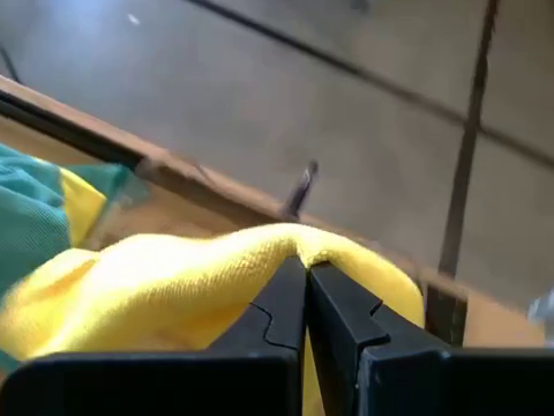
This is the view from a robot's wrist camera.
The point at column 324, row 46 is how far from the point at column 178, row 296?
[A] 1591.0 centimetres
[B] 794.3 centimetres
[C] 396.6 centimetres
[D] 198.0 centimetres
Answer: [D] 198.0 centimetres
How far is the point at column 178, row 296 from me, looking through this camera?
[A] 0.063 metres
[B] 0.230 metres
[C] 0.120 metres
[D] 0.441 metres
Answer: [C] 0.120 metres
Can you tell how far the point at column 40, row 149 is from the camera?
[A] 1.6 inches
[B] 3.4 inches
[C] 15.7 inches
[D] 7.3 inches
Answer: [C] 15.7 inches
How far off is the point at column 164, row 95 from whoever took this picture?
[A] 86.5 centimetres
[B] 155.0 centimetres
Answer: [B] 155.0 centimetres
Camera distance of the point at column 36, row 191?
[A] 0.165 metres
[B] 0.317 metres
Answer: [B] 0.317 metres
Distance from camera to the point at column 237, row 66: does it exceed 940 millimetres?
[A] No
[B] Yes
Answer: [B] Yes
